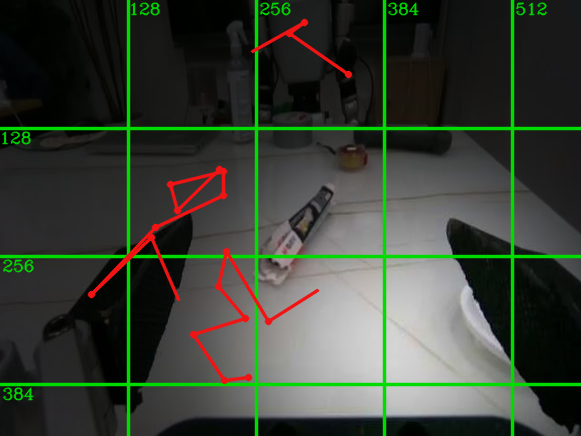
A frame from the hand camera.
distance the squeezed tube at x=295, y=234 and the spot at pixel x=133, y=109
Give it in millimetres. 2828
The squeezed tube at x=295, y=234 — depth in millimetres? 385
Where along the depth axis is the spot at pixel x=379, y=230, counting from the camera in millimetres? 433
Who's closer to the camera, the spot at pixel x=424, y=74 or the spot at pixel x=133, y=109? spot at pixel x=424, y=74
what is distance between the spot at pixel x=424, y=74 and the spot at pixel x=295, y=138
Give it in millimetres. 1682
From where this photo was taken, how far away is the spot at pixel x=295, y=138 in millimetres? 724
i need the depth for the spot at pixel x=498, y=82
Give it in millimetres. 990
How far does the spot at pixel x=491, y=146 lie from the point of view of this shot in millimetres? 1037
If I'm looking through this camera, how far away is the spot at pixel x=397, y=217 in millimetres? 459
